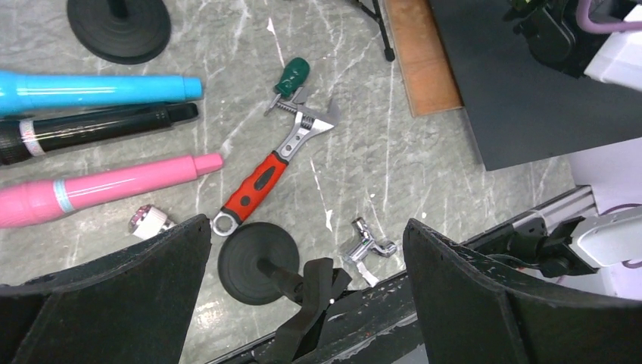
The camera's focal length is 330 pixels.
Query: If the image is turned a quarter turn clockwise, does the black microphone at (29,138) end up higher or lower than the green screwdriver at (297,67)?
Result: higher
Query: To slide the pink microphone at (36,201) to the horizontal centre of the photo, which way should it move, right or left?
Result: right
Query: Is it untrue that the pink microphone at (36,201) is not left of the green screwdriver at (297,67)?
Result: yes
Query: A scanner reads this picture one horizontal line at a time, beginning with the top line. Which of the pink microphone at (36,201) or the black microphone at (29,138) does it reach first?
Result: the black microphone
